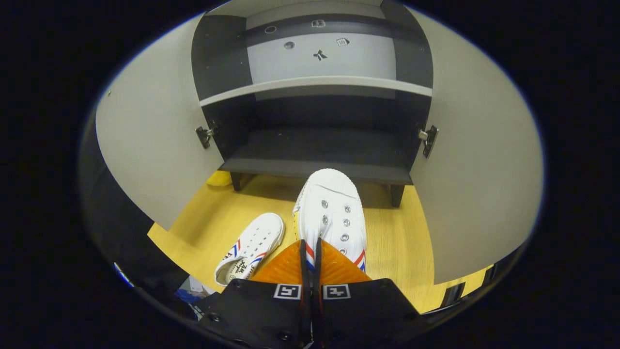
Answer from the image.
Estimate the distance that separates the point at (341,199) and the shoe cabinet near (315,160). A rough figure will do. Around 19 cm, point to point.
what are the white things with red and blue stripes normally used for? wearing on your feet
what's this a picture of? a fisheye view of a gripper at a white striped shoe, with another shoe nearby and an open dark cabinet behind.
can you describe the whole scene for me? a dark cabinet stands with its two pale doors wide open, and its lower compartment looks empty. two white shoes with red and blue stripes are in front of it on a light wood-look surface, one of them right at the gripper. the gripper has orange and black parts with black and white markers on it, and the fisheye view is dark around the edges.
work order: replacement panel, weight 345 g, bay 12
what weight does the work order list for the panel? the panel is listed at 345 g.
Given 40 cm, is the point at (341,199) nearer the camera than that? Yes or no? Yes.
